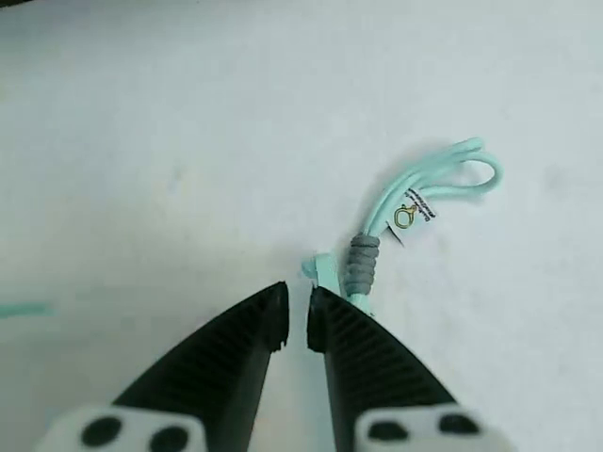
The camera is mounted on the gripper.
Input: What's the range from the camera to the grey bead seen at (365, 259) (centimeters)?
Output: 23.9 cm
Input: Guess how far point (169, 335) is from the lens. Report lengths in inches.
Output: 9.8 in
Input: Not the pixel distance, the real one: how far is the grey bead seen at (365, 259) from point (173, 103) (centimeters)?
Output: 16.5 cm
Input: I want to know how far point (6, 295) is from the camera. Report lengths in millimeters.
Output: 262 mm
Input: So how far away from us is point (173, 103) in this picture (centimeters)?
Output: 28.5 cm
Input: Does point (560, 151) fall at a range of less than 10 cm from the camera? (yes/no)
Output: No
